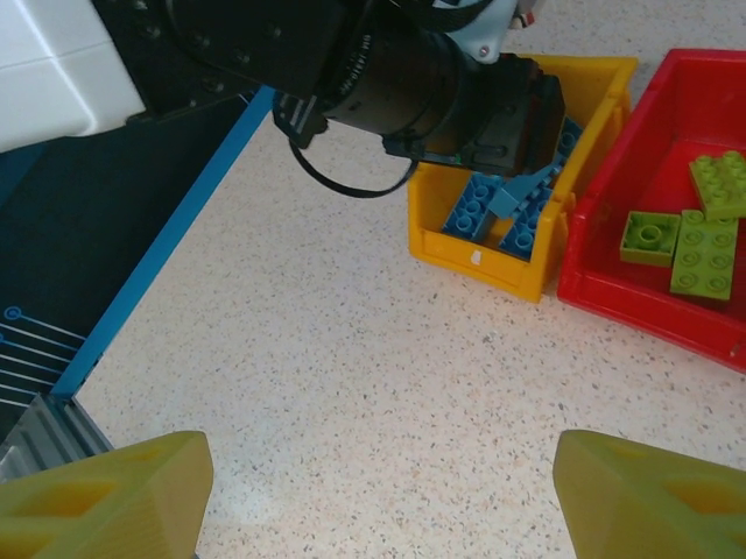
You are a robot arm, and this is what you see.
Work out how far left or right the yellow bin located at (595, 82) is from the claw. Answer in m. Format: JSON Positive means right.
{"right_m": 0.162}
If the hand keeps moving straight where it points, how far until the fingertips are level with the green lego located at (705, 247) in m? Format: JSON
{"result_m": 0.207}
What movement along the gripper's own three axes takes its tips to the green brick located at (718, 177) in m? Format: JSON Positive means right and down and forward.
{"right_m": 0.230, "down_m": -0.002, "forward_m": 0.238}
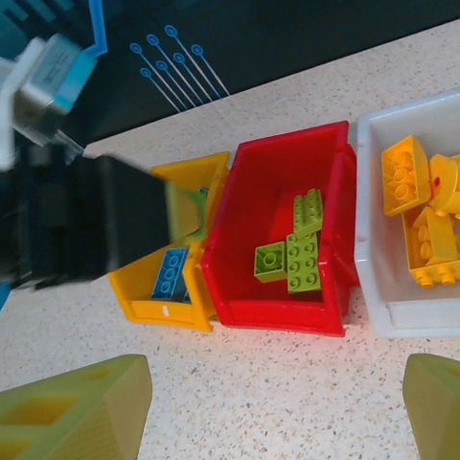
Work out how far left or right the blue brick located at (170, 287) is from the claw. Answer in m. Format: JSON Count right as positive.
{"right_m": -0.114}
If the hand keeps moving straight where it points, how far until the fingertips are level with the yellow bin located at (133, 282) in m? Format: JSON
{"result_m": 0.278}
